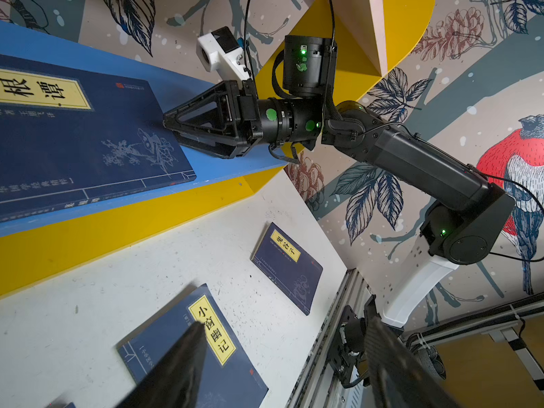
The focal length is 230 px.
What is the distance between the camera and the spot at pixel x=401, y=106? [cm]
About 66.9 cm.
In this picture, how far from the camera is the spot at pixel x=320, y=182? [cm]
About 85.7 cm.
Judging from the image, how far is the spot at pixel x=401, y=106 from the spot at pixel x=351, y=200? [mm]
About 319 mm.
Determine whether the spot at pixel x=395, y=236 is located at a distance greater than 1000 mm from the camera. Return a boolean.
False
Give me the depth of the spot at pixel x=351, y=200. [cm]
About 80.9 cm.
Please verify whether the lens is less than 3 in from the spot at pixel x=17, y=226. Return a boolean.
False
